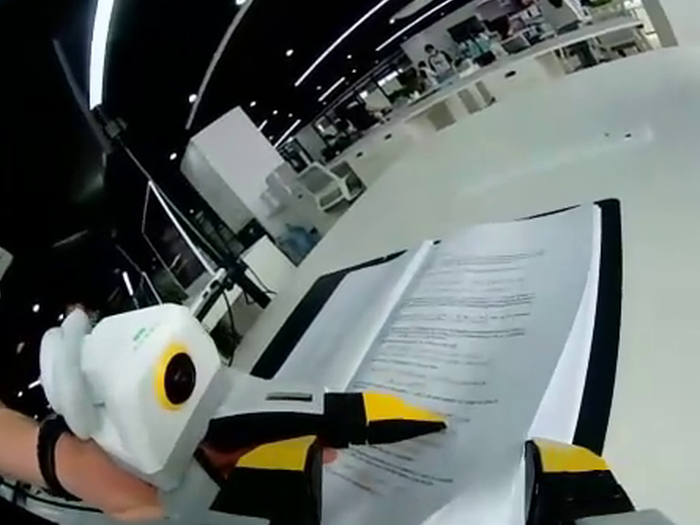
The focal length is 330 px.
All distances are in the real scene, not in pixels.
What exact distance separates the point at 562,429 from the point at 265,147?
515.1 centimetres

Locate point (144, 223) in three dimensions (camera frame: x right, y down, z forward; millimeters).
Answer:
(-554, -118, 764)

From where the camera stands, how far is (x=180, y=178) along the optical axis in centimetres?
472.1

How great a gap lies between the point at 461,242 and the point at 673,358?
0.23m

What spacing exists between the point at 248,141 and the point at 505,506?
5187mm

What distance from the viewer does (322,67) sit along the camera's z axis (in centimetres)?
504.0

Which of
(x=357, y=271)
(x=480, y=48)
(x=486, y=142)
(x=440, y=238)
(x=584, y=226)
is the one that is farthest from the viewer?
(x=480, y=48)

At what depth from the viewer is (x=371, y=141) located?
2.94 metres

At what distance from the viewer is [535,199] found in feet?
1.01

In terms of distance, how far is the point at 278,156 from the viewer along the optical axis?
478.7cm

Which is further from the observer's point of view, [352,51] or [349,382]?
[352,51]

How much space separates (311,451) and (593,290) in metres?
0.19

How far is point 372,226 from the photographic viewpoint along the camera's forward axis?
0.63 m

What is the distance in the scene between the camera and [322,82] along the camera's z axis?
5.14 m

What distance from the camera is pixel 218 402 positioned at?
0.16m

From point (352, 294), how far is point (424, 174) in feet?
1.21

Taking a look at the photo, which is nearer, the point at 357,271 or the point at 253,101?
the point at 357,271

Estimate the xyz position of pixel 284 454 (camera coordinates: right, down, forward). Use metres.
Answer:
(-0.023, 0.059, 0.092)

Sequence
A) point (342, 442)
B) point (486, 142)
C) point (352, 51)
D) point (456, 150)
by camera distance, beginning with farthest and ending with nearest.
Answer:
point (352, 51)
point (456, 150)
point (486, 142)
point (342, 442)

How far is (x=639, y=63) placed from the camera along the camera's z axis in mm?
435

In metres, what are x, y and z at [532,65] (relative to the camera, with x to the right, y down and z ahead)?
(1.094, -1.351, 1.673)

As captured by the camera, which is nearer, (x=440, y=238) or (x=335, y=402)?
(x=335, y=402)

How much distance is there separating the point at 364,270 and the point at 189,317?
1.151 feet
